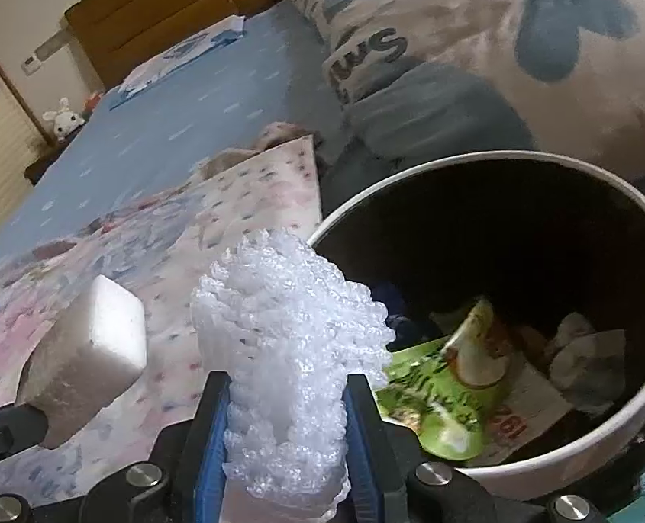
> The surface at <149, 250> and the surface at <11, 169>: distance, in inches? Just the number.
91.2
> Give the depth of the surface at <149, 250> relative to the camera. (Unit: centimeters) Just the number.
42.6
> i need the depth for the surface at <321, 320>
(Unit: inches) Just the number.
4.3
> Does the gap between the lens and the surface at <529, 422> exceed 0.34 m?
no
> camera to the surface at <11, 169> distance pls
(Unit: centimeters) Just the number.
211.0
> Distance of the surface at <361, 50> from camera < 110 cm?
yes
